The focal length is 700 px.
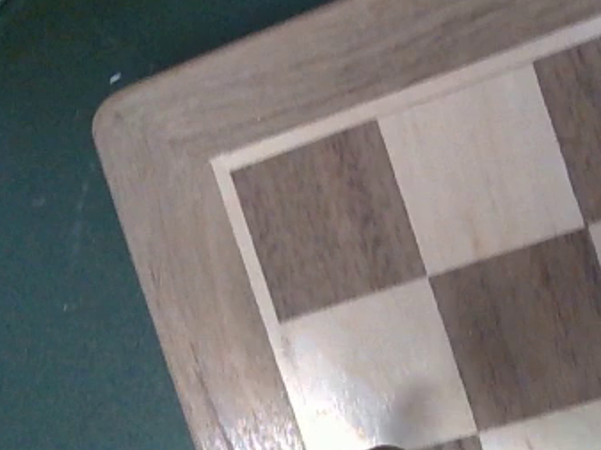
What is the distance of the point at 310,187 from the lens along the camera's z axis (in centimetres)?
13.2

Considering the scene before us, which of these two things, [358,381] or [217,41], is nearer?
[358,381]

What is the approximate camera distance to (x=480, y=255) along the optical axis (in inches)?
4.87

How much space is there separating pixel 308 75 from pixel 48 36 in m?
0.075

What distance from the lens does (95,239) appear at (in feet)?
0.559

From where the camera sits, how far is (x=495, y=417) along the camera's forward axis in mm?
123

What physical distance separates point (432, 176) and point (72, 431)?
0.360 feet

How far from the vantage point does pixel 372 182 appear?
5.07 inches

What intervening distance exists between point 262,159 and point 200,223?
1.8 centimetres

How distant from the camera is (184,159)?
138mm

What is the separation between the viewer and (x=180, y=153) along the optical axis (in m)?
0.138

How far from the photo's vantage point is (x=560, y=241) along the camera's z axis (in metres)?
0.120

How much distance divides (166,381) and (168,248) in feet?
0.139

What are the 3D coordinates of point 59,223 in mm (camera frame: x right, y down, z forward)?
(-57, 0, 173)

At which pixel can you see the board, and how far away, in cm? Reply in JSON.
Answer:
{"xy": [185, 264], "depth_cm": 13.9}

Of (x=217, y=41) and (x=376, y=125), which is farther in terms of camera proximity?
(x=217, y=41)

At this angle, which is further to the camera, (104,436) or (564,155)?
(104,436)

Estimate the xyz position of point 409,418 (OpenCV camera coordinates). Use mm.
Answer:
(21, 36, 128)
